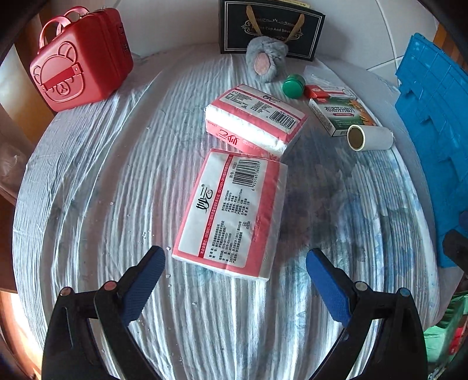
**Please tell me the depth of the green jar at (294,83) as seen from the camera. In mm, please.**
261 mm

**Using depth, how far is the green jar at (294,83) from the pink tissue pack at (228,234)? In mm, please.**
286 mm

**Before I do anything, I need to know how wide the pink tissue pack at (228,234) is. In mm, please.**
82 mm

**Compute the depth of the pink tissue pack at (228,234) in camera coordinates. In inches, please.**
5.6 in

